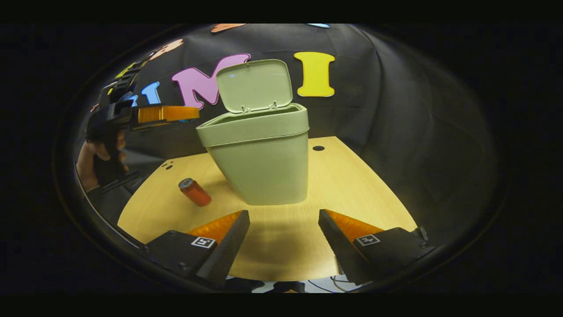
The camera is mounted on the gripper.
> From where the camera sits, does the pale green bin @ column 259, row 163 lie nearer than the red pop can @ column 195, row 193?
Yes.
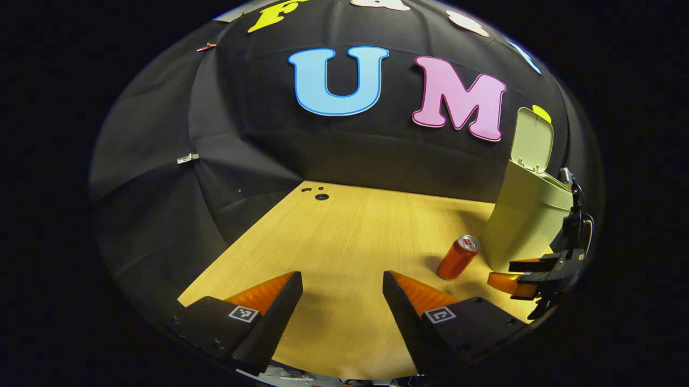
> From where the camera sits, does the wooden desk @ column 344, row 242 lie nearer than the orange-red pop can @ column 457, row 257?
No.
